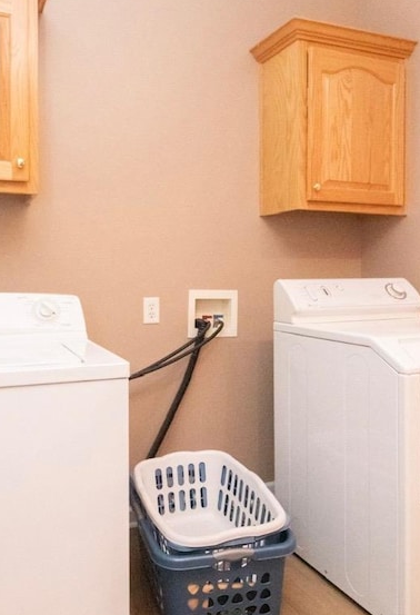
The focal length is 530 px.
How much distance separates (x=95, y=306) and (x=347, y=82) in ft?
4.45

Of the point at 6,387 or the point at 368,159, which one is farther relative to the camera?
the point at 368,159

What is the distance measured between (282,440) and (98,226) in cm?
109

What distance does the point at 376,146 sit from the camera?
2246 millimetres

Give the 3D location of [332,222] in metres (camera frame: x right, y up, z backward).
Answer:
(0.57, 0.40, -2.52)

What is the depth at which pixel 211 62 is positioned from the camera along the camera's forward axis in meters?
2.19

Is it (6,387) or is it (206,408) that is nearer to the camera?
(6,387)

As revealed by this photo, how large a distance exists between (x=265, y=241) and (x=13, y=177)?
1.14 meters

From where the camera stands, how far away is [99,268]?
2025mm

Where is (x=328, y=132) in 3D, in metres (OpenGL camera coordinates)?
(0.47, 0.70, -2.12)

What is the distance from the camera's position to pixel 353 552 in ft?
5.65

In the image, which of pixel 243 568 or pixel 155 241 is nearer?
pixel 243 568

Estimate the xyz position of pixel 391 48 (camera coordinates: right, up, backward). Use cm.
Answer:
(75, 108, -223)

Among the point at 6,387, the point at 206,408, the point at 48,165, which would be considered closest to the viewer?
the point at 6,387

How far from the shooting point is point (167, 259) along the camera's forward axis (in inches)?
84.5

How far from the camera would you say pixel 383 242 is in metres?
2.50

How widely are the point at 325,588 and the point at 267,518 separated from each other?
0.33 m

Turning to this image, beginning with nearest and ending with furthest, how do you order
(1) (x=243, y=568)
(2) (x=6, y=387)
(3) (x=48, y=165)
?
(2) (x=6, y=387), (1) (x=243, y=568), (3) (x=48, y=165)

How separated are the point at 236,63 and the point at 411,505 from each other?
70.8 inches

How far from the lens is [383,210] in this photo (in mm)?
2318

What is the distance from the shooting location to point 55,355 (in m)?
1.30

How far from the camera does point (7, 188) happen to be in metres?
1.65

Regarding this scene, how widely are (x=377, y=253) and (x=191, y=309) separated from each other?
0.96 metres
